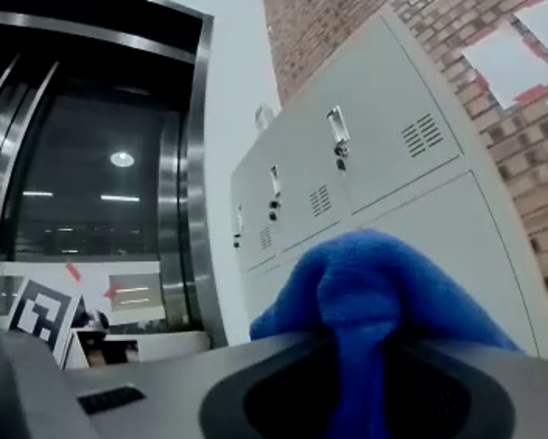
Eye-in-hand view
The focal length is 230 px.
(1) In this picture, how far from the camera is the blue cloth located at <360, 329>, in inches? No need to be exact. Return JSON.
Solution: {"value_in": 3}
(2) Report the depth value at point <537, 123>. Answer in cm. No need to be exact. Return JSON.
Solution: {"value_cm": 35}
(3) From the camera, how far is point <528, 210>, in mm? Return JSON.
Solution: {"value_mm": 394}
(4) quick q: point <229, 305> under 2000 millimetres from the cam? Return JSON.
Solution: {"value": true}
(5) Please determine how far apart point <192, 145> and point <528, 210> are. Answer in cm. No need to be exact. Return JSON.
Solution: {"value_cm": 131}
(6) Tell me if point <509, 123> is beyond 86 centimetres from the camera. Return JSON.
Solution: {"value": false}
